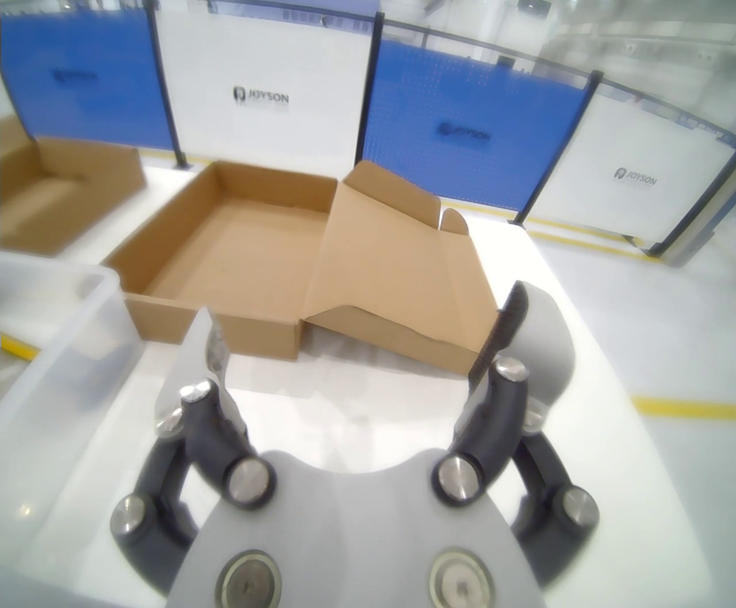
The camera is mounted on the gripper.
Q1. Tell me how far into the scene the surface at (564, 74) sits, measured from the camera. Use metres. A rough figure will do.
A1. 1.75 metres.

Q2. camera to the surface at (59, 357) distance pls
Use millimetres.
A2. 173 millimetres.

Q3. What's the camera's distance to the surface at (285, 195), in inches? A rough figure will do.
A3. 20 inches.

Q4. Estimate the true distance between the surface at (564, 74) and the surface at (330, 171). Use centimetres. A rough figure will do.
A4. 180 centimetres.

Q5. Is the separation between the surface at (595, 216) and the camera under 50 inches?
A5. No.

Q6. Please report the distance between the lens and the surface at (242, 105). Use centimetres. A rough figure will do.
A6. 199 centimetres.

